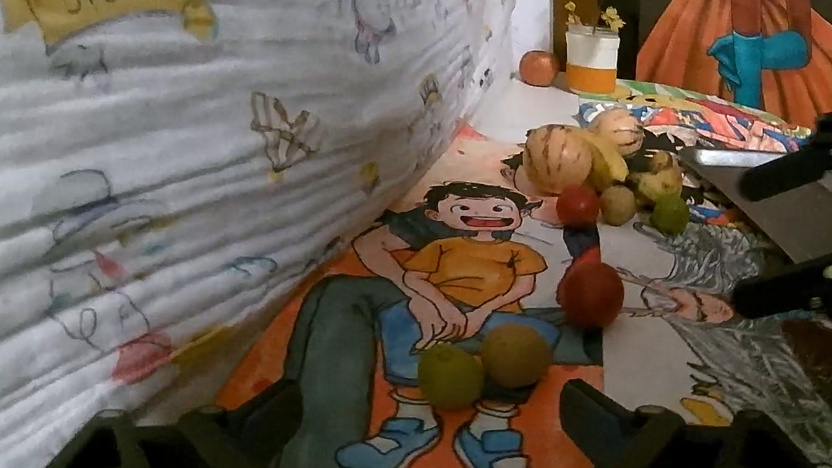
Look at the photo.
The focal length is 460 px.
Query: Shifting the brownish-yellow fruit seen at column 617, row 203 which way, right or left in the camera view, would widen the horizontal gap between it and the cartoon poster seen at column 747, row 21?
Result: Left.
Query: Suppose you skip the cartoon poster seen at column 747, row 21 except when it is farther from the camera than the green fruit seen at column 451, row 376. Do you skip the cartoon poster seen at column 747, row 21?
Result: No.
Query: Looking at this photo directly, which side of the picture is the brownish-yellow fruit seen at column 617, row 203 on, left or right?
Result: Right.
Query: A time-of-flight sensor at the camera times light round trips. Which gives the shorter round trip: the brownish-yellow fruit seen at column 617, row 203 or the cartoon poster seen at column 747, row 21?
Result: The brownish-yellow fruit.
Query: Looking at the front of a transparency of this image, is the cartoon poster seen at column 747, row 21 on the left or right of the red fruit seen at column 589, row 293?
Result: Right.
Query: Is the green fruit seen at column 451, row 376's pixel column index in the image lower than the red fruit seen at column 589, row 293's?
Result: Yes.
